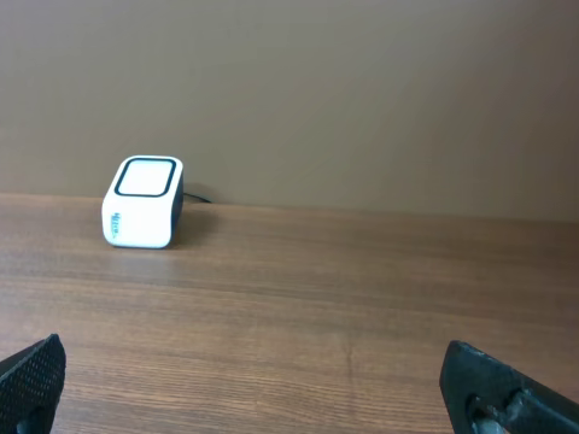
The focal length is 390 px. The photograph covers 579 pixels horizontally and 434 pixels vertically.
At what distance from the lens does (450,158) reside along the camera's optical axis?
1.971ft

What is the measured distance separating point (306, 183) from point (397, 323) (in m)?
0.284

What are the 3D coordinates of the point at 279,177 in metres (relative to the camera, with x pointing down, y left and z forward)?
(-0.061, 0.017, 0.614)

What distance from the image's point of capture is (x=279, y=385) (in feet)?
1.033

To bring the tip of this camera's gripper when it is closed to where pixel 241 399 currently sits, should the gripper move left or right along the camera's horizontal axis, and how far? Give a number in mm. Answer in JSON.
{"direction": "left", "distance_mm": 28}

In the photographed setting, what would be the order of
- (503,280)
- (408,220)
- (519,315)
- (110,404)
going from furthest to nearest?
1. (408,220)
2. (503,280)
3. (519,315)
4. (110,404)

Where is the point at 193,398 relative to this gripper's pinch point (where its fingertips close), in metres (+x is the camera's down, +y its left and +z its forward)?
(0.105, 0.065, 0.201)

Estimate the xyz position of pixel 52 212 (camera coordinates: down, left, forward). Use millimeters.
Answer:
(-6, 362, 565)

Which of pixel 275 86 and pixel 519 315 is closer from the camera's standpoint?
pixel 519 315

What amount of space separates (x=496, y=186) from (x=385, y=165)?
172 mm

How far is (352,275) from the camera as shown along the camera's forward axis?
18.46 inches

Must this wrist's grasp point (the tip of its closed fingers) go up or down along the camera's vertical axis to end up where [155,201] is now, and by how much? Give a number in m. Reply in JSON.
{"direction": "up", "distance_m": 0.053}

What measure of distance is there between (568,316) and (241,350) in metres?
0.341

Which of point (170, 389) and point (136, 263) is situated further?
point (136, 263)

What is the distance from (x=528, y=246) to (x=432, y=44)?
0.304 meters

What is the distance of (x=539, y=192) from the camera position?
0.625 m

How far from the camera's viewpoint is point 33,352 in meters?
0.078

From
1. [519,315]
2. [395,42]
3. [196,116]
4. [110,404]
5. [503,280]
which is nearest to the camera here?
[110,404]

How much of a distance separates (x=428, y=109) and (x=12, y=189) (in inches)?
26.58

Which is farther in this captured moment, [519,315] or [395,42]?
[395,42]

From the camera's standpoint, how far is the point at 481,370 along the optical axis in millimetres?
83

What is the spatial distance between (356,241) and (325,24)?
0.291 metres

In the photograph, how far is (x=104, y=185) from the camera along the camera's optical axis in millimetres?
618

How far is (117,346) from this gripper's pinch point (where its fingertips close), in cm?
29.3

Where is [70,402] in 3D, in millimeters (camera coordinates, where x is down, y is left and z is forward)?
(141, 166, 281)

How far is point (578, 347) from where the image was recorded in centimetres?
38.6

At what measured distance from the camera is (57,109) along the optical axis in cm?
56.3
